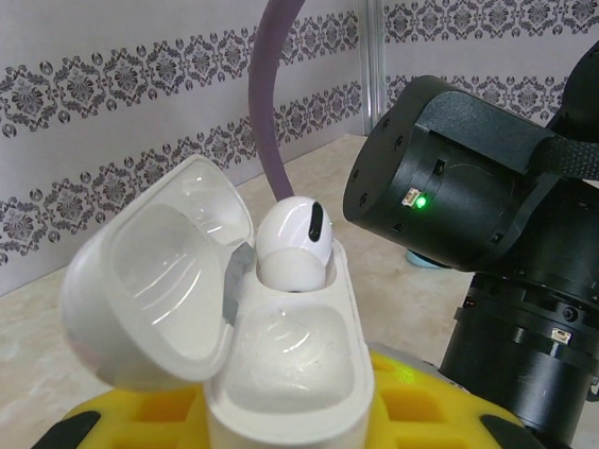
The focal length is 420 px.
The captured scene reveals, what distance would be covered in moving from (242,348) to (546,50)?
30.74 inches

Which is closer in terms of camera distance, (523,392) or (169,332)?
(169,332)

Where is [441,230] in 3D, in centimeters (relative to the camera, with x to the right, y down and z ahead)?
(5.5, 0.2, 16.4)

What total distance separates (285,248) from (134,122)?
53.4 centimetres

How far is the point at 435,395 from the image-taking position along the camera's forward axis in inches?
2.78

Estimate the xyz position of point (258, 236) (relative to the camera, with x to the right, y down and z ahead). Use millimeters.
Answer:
(-8, 2, 82)

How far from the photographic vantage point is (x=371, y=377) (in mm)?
59

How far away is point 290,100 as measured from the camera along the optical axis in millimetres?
744

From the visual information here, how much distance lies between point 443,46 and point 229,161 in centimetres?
45.0

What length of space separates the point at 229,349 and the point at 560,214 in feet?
0.541

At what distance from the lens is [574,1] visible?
616 millimetres

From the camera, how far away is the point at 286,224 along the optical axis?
79 mm

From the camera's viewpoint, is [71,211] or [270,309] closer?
[270,309]

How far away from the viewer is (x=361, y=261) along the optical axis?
458mm

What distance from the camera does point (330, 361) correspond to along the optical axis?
6.1 centimetres

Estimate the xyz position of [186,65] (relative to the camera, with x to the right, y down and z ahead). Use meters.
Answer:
(-0.160, -0.225, 0.579)

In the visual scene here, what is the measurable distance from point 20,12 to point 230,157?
33.2 centimetres

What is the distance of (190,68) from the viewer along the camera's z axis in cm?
58.6

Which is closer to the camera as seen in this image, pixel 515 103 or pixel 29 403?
pixel 29 403

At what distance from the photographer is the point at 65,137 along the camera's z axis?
1.593 feet

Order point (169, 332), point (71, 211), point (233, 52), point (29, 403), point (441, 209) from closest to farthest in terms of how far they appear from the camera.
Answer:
point (169, 332), point (441, 209), point (29, 403), point (71, 211), point (233, 52)

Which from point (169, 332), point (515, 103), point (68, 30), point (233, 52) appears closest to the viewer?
point (169, 332)

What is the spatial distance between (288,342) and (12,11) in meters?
0.523
